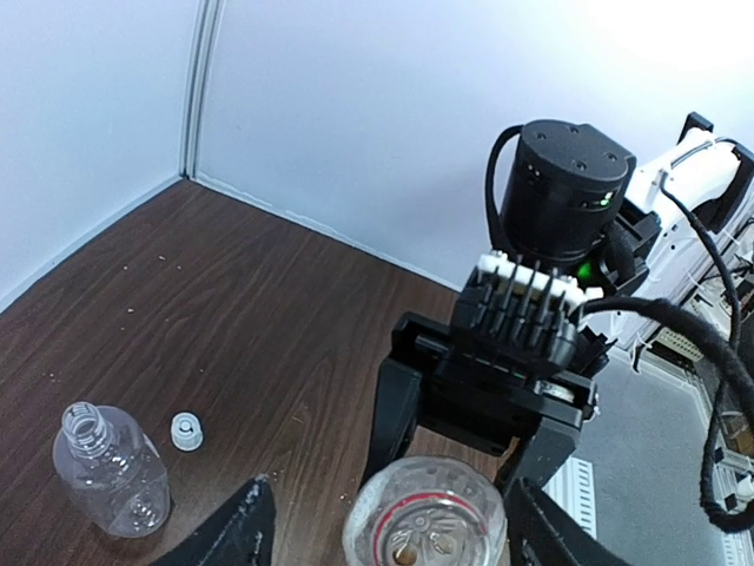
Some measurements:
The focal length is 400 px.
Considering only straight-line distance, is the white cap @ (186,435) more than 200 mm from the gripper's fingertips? yes
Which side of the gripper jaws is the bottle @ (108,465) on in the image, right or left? left
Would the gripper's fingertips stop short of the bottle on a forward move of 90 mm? no
